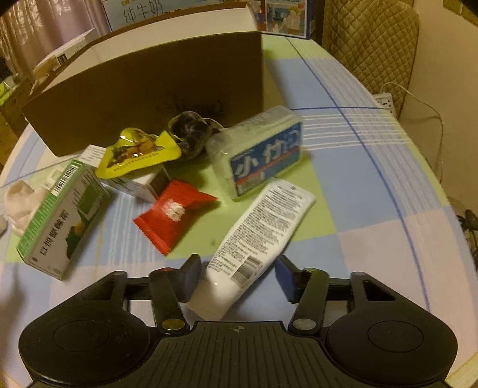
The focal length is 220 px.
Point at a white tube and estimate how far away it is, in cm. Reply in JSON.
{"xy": [263, 231], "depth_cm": 17.8}
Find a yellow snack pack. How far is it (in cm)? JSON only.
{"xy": [136, 150], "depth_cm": 18.7}
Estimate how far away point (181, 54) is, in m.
0.172
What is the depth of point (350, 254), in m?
0.168
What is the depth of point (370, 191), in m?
0.197
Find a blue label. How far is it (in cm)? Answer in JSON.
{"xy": [274, 154], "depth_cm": 19.0}
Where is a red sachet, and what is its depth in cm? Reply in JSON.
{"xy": [165, 223], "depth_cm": 18.2}
